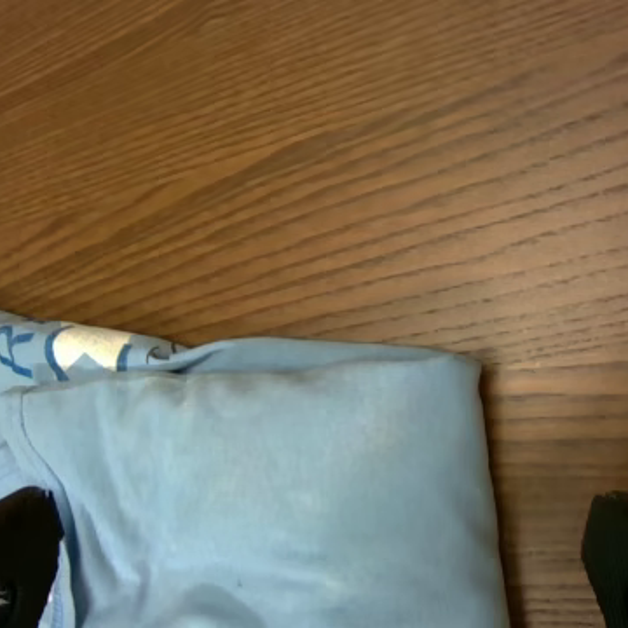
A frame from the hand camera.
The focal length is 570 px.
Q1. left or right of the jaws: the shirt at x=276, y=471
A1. Left

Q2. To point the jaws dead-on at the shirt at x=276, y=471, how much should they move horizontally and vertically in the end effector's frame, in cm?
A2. 1.9 cm left / 8.7 cm down

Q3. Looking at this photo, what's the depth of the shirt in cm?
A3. 23.5 cm

